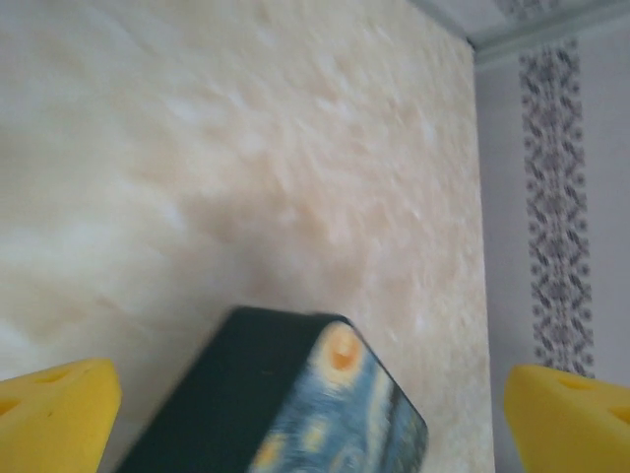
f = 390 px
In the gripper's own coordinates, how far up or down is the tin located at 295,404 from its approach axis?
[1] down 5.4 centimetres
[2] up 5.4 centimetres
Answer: 1
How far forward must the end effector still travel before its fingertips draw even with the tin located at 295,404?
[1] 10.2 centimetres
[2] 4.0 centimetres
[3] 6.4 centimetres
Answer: 2
